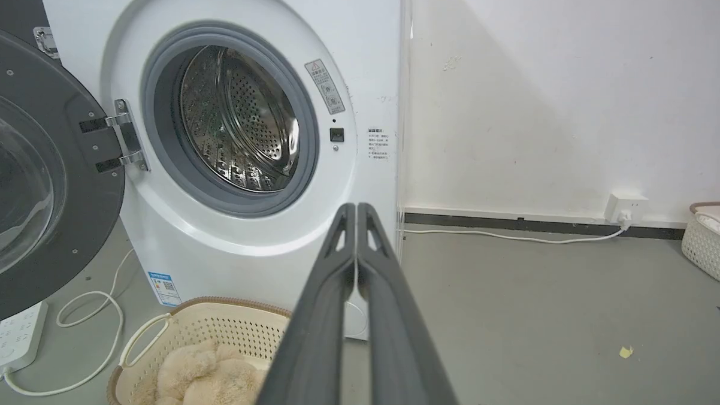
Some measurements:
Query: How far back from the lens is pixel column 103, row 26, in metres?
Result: Approximately 0.434 metres
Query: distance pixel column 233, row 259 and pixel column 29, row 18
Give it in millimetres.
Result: Approximately 1045 millimetres
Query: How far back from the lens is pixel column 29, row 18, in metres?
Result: Approximately 0.794 metres
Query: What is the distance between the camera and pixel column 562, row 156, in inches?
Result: Approximately 35.5 inches
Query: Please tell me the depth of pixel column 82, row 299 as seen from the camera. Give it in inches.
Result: Approximately 32.2 inches
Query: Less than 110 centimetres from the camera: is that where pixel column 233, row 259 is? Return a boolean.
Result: True
